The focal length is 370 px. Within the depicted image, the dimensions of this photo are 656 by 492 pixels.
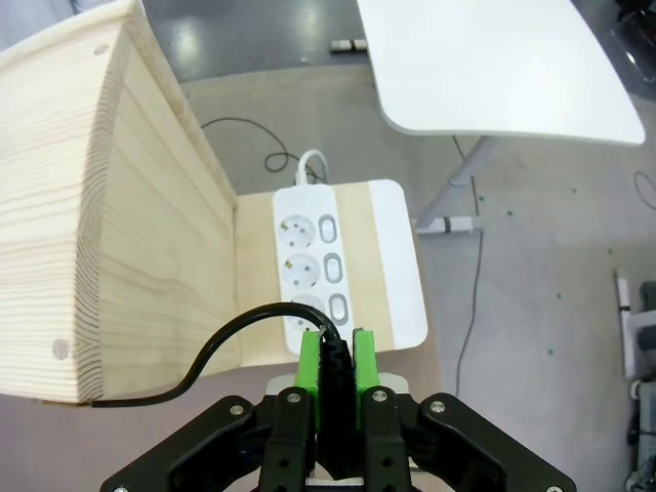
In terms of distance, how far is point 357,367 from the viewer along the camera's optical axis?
128 mm

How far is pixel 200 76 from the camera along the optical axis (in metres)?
1.64

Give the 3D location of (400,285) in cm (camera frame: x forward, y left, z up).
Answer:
(40.6, -7.9, -3.5)

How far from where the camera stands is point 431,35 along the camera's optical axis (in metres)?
0.58

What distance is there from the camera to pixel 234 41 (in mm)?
1696

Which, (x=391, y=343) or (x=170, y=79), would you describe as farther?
(x=391, y=343)

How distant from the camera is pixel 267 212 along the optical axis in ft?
1.40

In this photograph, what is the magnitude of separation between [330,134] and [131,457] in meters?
1.43

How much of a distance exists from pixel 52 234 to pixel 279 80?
1.73m

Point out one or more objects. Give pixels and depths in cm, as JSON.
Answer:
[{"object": "power strip", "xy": [308, 262], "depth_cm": 37.2}]

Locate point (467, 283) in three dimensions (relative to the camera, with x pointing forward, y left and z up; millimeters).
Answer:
(1375, -542, -115)

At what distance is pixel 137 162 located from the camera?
173 mm

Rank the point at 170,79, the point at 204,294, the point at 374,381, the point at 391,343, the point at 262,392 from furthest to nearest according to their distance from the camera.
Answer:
1. the point at 262,392
2. the point at 391,343
3. the point at 204,294
4. the point at 170,79
5. the point at 374,381

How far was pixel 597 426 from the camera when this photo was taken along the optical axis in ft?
4.00

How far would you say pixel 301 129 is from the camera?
1.56 m

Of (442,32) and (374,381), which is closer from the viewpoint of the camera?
(374,381)

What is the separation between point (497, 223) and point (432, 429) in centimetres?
150.2

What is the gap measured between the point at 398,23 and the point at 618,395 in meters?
1.76
